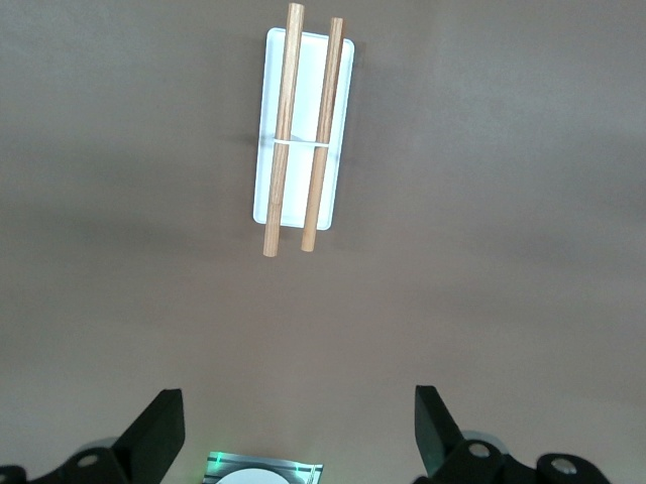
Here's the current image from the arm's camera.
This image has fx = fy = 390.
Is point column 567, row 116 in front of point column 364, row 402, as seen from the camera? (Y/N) Y
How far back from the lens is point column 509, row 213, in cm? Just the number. 55.1
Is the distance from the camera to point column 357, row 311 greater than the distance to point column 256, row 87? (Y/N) Y
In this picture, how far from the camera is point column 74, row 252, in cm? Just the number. 52.5
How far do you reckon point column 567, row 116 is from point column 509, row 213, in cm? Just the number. 14.5
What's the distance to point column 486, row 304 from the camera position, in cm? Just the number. 59.3
